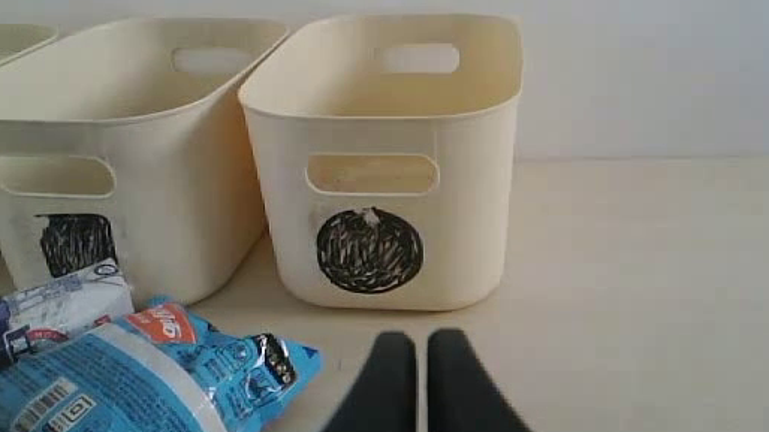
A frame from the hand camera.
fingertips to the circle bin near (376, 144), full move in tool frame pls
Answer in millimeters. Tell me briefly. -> Go 24mm to the left, 53mm down and 299mm forward.
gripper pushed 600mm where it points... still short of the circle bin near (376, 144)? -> No.
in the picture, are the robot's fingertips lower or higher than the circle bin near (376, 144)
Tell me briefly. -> The robot's fingertips are lower in the picture.
